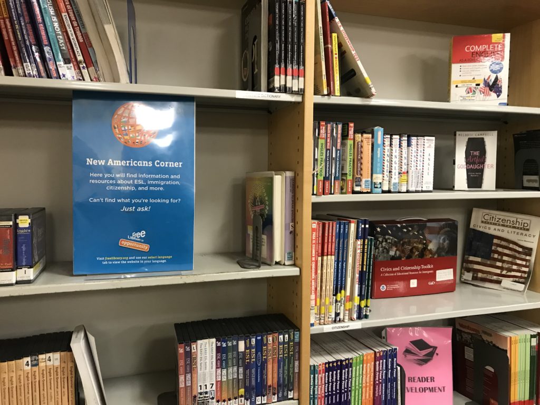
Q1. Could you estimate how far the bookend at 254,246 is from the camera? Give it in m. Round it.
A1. 1.7 metres

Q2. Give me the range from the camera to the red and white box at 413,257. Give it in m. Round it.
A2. 1.9 metres

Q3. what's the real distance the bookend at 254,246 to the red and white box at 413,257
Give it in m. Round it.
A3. 0.6 metres

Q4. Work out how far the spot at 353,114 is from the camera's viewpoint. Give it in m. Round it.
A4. 2.0 metres

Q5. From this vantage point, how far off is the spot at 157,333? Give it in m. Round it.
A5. 1.8 metres

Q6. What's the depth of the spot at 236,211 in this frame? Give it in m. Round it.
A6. 1.9 metres

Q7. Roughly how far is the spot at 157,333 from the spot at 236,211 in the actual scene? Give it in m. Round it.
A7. 0.5 metres

